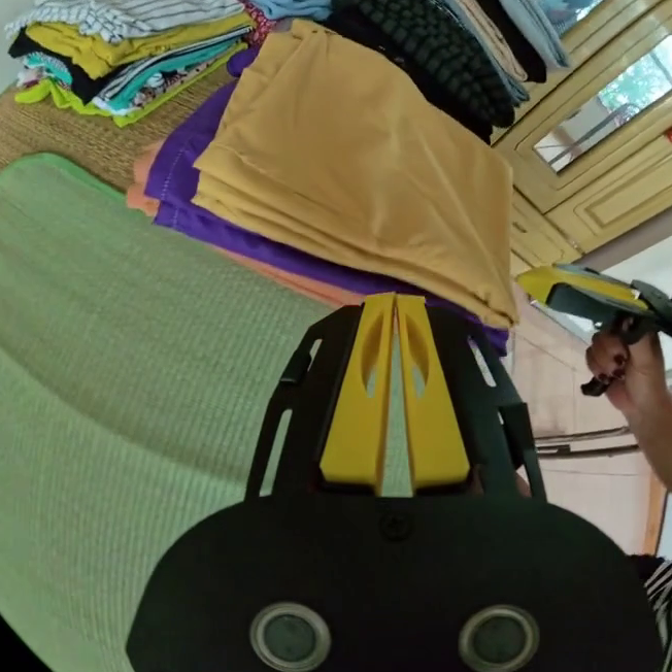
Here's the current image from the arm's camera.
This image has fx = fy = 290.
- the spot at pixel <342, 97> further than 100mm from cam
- yes
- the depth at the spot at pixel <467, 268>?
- 237mm
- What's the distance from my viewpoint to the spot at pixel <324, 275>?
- 255mm
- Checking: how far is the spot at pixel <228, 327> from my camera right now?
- 279mm
